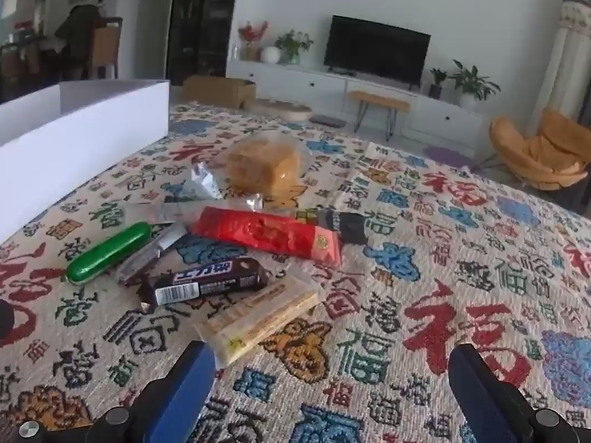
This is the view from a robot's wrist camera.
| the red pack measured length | 13.5 centimetres |
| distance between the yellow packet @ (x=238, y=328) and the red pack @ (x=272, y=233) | 10.8 centimetres |
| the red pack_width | 3.3 centimetres |
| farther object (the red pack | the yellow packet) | The red pack |
